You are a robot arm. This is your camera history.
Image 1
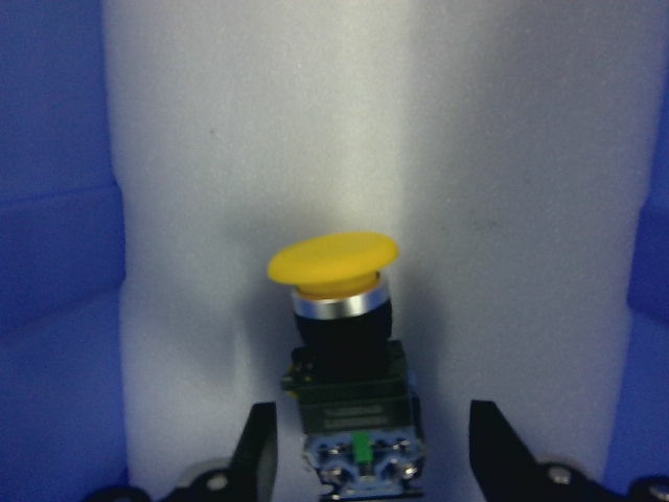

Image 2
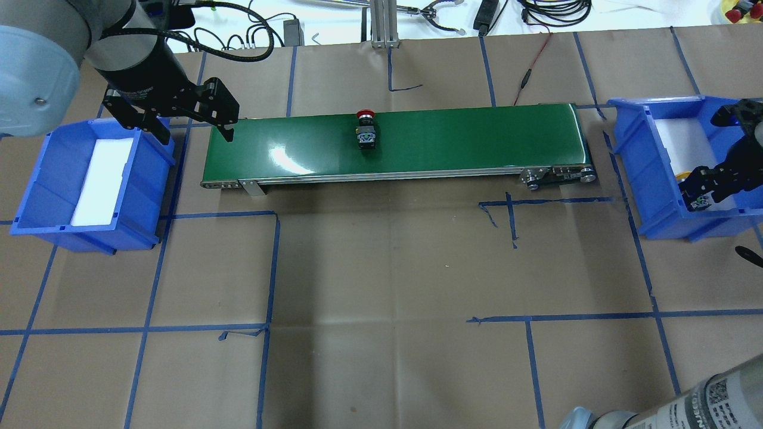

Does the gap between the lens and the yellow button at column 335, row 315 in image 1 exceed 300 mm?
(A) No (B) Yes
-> (A) No
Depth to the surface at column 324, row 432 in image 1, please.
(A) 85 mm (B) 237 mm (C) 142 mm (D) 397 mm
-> (C) 142 mm
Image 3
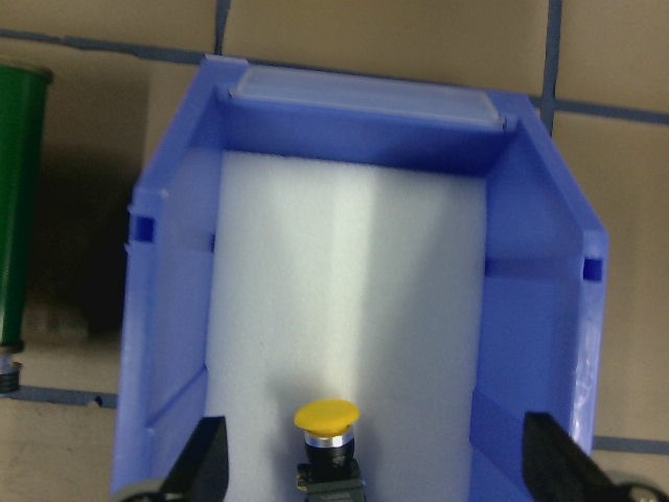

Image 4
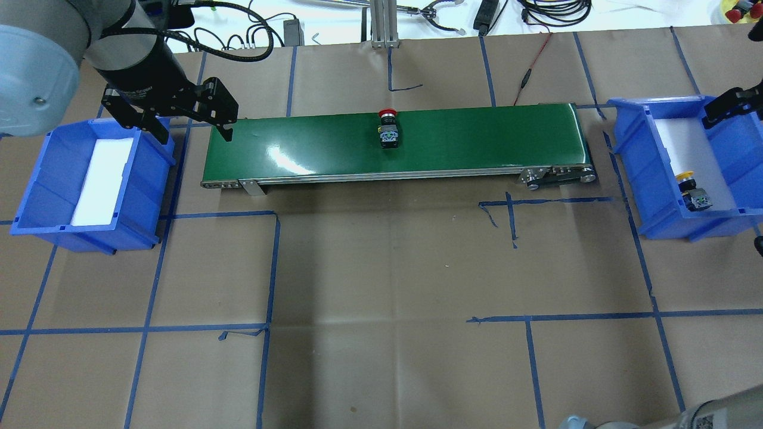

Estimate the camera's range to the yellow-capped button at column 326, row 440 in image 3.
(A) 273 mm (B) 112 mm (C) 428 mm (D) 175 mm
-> (A) 273 mm
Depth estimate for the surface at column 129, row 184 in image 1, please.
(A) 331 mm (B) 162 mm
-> (B) 162 mm
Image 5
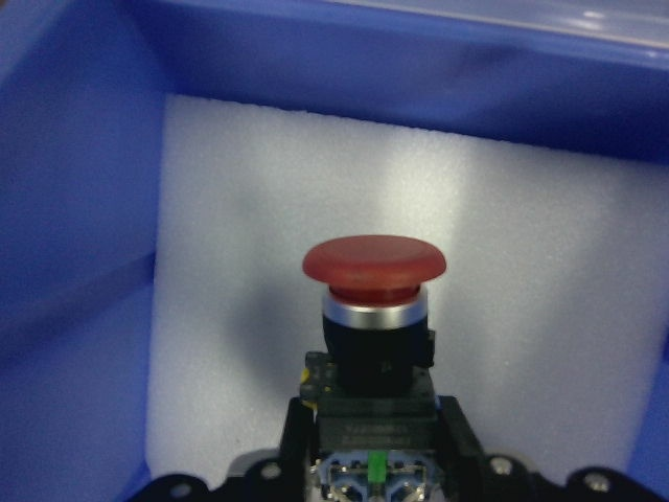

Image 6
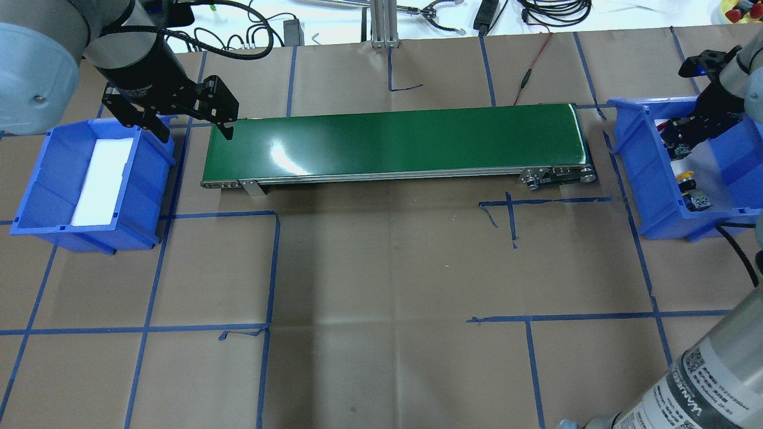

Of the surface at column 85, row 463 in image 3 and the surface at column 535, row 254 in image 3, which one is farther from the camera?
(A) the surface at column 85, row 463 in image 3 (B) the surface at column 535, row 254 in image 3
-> (A) the surface at column 85, row 463 in image 3
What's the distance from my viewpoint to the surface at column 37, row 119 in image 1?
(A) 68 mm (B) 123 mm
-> (B) 123 mm
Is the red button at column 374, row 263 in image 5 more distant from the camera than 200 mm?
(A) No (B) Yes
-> (A) No
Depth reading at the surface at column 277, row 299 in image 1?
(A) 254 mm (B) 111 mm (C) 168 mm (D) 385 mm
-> (C) 168 mm
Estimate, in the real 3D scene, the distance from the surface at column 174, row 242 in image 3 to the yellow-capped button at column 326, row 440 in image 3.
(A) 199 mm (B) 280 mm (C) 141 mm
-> (C) 141 mm
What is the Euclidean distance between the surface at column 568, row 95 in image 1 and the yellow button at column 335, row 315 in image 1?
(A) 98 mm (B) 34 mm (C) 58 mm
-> (A) 98 mm
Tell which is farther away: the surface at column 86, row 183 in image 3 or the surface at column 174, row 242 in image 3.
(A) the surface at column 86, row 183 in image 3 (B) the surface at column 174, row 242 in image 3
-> (A) the surface at column 86, row 183 in image 3
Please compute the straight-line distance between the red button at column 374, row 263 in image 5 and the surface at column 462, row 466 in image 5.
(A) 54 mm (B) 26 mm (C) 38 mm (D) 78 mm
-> (A) 54 mm
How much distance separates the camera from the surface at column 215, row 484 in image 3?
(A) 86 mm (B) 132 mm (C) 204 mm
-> (B) 132 mm
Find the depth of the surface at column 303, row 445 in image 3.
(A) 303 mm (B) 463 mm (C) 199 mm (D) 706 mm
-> (A) 303 mm
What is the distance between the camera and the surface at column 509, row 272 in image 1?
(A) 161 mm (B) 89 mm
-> (A) 161 mm
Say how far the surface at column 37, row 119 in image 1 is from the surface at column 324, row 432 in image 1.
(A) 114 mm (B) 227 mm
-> (A) 114 mm
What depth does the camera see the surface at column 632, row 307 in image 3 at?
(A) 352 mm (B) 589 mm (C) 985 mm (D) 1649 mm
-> (A) 352 mm
